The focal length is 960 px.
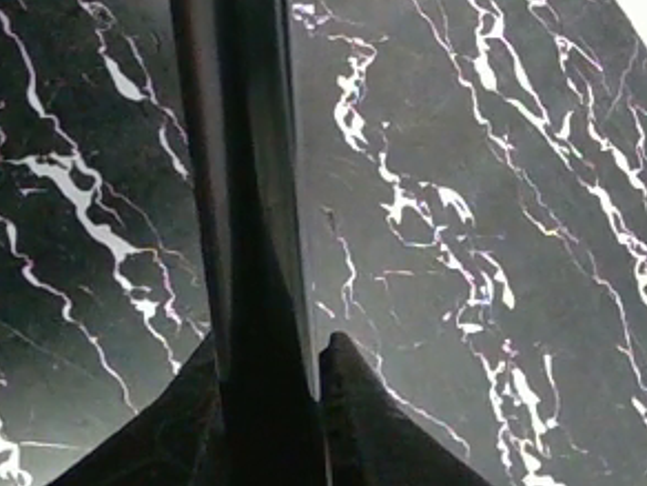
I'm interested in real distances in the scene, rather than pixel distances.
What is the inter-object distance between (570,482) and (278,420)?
46.4 cm

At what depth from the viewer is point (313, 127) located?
19.80 inches

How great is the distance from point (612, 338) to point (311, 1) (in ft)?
0.86

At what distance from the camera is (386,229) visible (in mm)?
511

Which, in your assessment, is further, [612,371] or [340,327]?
[612,371]

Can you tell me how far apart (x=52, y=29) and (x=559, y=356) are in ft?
1.07

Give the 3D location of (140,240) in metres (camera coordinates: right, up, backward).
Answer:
(-0.084, 0.001, -0.442)

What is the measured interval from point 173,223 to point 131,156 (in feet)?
0.12

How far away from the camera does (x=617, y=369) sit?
0.57 m

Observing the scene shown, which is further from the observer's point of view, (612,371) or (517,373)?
(612,371)

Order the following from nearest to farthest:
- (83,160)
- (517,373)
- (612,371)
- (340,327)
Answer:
1. (83,160)
2. (340,327)
3. (517,373)
4. (612,371)

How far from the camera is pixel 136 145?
0.45 meters

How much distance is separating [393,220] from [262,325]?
417 millimetres

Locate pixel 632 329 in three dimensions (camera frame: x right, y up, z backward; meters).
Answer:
(0.186, -0.052, -0.582)

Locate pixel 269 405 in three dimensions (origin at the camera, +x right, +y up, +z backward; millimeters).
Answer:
(-6, -17, -103)

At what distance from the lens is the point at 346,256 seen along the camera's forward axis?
0.49 meters

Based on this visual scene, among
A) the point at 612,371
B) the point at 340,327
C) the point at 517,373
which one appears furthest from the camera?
the point at 612,371

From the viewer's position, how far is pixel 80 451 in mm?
405

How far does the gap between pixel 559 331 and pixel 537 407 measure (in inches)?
1.90

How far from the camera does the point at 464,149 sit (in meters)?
0.55

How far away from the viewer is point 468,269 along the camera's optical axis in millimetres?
531

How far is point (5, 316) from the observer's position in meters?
0.40
